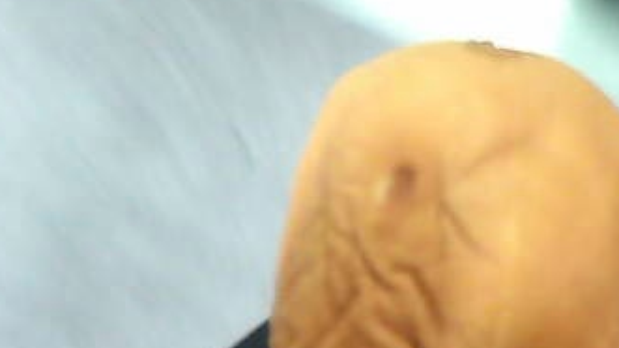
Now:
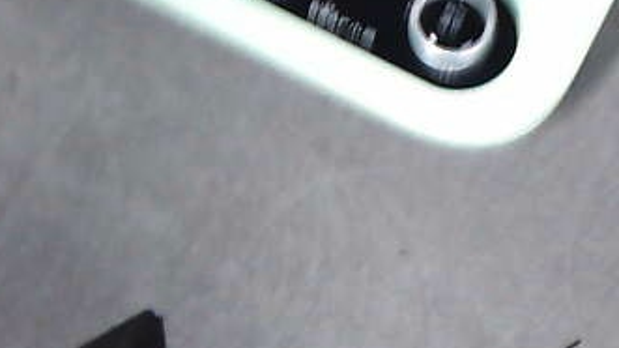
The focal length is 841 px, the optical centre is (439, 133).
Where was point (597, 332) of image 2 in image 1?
out of view
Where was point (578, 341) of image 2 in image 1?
out of view
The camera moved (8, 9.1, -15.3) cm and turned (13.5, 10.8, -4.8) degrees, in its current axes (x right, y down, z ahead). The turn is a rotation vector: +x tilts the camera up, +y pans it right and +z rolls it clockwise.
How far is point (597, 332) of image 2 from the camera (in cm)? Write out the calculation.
Same point in image 1: out of view, so can't triangulate
Depth ≈ 37.3 cm
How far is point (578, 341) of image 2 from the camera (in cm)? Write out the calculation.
Same point in image 1: out of view, so can't triangulate
Depth ≈ 37.3 cm
